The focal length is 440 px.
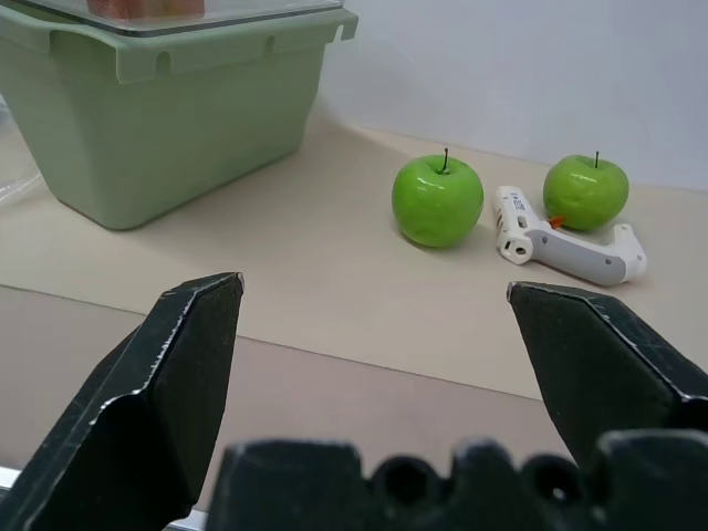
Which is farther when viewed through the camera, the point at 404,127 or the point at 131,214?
the point at 404,127

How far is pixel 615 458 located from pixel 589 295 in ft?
0.114

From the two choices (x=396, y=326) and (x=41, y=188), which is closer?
(x=396, y=326)

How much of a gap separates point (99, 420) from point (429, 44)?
0.506m

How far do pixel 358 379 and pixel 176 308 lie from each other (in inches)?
6.63

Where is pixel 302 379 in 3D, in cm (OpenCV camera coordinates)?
(-2.3, 6.0, 22.5)

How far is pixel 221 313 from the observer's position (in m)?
0.084

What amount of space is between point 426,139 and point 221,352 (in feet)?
1.645

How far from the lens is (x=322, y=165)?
1.478ft

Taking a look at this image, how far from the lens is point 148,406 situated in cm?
5.8

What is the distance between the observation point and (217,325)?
3.19 inches

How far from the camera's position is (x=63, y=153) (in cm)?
28.1

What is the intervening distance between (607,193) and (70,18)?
0.393m

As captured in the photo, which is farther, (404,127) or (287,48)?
(404,127)

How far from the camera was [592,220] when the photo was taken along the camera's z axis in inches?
14.58

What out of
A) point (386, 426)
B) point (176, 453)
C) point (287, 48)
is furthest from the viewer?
point (287, 48)

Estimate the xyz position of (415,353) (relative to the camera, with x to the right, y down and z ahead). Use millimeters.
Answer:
(38, 51, 249)

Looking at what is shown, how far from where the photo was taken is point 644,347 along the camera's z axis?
0.065 m

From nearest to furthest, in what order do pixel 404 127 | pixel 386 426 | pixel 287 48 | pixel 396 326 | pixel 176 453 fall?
pixel 176 453 < pixel 386 426 < pixel 396 326 < pixel 287 48 < pixel 404 127

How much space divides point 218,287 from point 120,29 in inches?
8.54

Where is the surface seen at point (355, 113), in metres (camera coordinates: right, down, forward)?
(0.009, -0.179, 0.525)

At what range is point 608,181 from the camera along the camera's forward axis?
363 millimetres

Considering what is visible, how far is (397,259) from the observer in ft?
1.070
